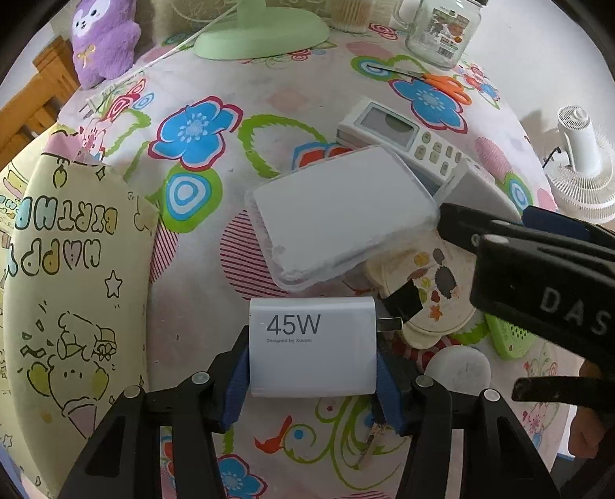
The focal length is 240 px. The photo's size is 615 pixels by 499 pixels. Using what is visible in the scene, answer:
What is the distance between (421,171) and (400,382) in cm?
13.0

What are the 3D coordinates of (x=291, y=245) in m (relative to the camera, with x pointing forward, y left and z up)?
(0.101, 0.006, 0.002)

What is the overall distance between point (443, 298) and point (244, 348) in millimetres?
110

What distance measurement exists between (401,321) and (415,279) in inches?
1.04

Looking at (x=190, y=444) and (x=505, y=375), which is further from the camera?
(x=505, y=375)

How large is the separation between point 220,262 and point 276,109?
0.410 ft

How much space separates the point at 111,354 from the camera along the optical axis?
76mm

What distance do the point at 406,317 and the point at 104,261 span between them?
153 millimetres

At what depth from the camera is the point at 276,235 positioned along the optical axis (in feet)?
0.34

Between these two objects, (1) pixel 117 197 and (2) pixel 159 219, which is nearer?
(1) pixel 117 197

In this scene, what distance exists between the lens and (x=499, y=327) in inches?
4.65

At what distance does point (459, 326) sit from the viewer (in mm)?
118

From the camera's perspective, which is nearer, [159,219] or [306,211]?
[306,211]

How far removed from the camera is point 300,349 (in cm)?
9.4

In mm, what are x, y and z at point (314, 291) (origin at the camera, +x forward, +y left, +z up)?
(128, -4, -22)

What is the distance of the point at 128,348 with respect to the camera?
9.1cm

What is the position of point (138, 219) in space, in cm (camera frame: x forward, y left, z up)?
(11.1, 9.4, 1.9)

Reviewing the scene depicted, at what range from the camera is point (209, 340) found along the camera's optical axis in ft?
0.39

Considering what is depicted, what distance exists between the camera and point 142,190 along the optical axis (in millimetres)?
141

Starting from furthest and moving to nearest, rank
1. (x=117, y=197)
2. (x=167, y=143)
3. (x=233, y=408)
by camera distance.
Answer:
(x=167, y=143), (x=117, y=197), (x=233, y=408)

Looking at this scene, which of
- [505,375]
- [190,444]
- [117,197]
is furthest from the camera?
[505,375]

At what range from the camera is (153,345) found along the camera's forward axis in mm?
114

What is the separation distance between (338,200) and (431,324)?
0.276 feet
